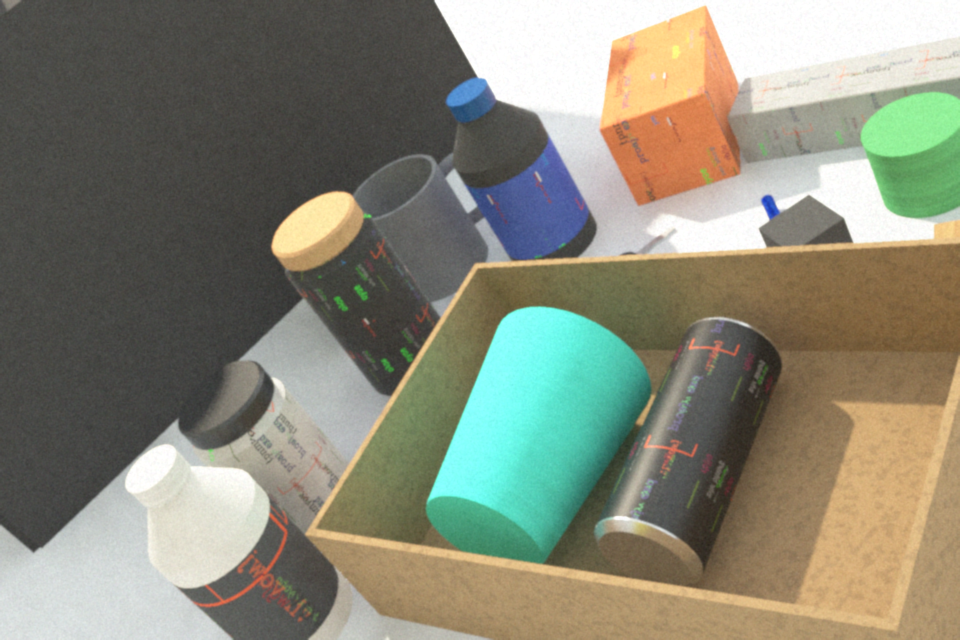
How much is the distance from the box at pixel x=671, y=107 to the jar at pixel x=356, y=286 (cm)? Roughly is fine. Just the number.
23
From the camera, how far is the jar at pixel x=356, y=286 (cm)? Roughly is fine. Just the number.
69
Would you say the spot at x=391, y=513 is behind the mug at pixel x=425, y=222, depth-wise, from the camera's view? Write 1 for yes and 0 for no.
0
